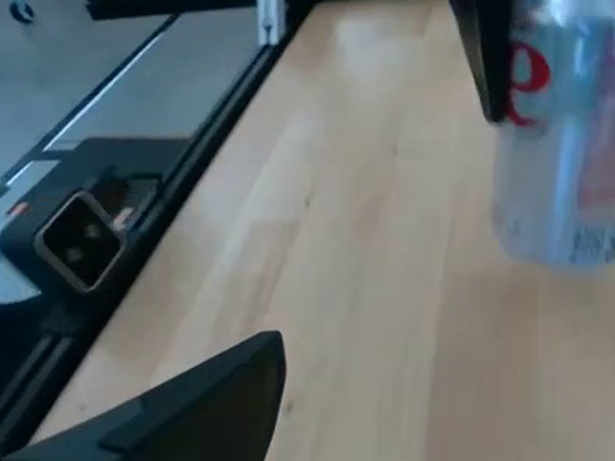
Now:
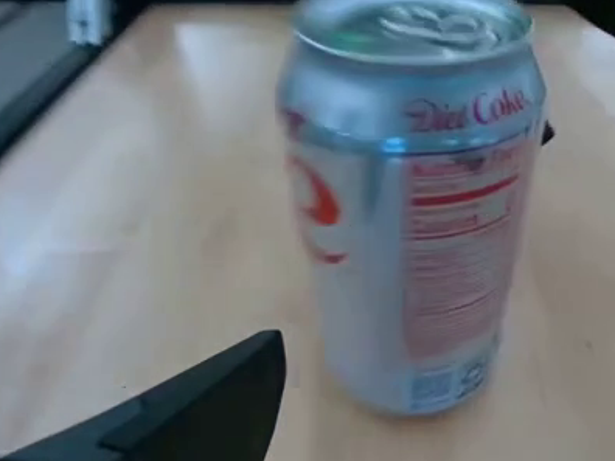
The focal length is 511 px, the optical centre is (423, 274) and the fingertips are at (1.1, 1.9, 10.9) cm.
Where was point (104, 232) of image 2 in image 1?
[291, 206]
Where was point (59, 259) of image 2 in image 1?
[260, 228]
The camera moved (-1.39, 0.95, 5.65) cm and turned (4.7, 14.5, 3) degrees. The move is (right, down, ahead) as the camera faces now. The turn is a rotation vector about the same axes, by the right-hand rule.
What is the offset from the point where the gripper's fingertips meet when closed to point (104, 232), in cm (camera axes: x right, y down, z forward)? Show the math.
Match in image 1: (291, 206)
Lens distortion: small
With the camera's turn undone = (291, 206) rotated by (-4.7, -14.5, -3) degrees = (139, 255)
Parallax in x = 139 − 104 = 35 px
Pixels from centre = 139 − 423 = -284 px
Depth = (focal length × move right − pixels from centre × move ahead) ÷ parallax = (511 × (-1.39) − (-284) × 5.65) ÷ 35 = (-710.29 − (-1604.6)) ÷ 35 = 894.31 ÷ 35 = 25.6 cm
Right of the camera = (x − centre x) × depth ÷ focal length = (104 − 423) × 25.6 ÷ 511 = -16.0 cm
Down from the camera = (y − centre y) × depth ÷ focal length = (232 − 274) × 25.6 ÷ 511 = -2.1 cm
Offset = (right, down, depth) − fingertips = (-16.0, -2.1, 25.6) − (1.1, 1.9, 10.9) = (-17.1, -4.0, 14.7) cm
Between the fingers? no
